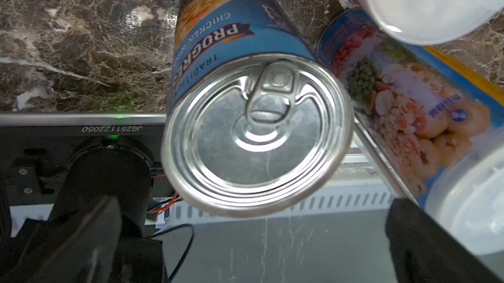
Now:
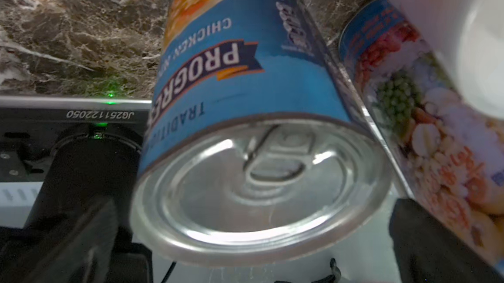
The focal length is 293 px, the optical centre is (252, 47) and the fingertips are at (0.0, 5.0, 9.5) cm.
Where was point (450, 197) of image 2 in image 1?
[404, 137]
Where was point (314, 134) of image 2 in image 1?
[294, 73]
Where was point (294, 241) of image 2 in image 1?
[290, 192]
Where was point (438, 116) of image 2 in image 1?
[391, 83]
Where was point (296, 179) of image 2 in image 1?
[285, 120]
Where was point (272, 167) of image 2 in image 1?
[266, 107]
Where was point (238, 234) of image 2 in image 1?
[244, 186]
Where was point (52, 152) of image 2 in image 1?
[67, 166]
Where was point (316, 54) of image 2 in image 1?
[291, 31]
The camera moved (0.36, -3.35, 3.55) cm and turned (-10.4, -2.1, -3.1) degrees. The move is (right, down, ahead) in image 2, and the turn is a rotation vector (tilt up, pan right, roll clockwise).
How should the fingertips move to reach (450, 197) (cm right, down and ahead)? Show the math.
Match in image 1: (404, 137)
Lens distortion: small
With the camera's turn undone = (404, 137) rotated by (10.4, 2.1, 3.1) degrees = (408, 91)
Parallax in y = 91 - 197 = -106 px
Pixels from centre = 91 - 47 = 44 px
Depth = (focal length × move down - pixels from centre × move ahead) / parallax = (293 × (-3.35) - 44 × 3.55) / (-106) = (-981.55 - 156.2) / (-106) = -1137.75 / (-106) = 10.7 cm
Right of the camera ≈ 7.3 cm
Down from the camera ≈ 5.2 cm
Offset = (right, down, depth) - fingertips = (7.3, 5.2, 10.7) - (0.0, 5.0, 9.5) = (7.3, 0.2, 1.2) cm
Between the fingers? no
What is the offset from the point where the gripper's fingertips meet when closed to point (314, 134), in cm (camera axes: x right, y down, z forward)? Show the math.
Match in image 1: (294, 73)
Lens distortion: small
With the camera's turn undone = (294, 73) rotated by (10.4, 2.1, 3.1) degrees = (305, 22)
Parallax in y = 22 - 134 = -112 px
Pixels from centre = 22 - 47 = -25 px
Depth = (focal length × move down - pixels from centre × move ahead) / parallax = (293 × (-3.35) - (-25) × 3.55) / (-112) = (-981.55 - (-88.75)) / (-112) = -892.8 / (-112) = 8.0 cm
Right of the camera ≈ 1.7 cm
Down from the camera ≈ 2.2 cm
Offset = (right, down, depth) - fingertips = (1.7, 2.2, 8.0) - (0.0, 5.0, 9.5) = (1.7, -2.8, -1.5) cm
Between the fingers? no
